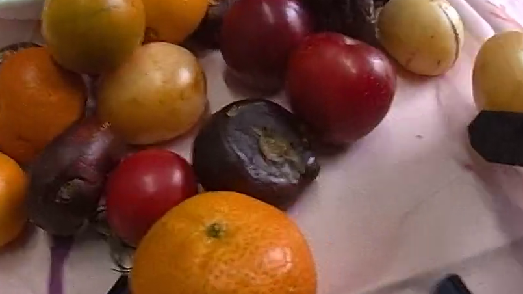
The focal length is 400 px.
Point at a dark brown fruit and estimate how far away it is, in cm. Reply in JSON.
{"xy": [253, 147], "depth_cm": 11.6}
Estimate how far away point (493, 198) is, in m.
0.13
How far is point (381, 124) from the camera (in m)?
0.15
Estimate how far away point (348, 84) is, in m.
0.13
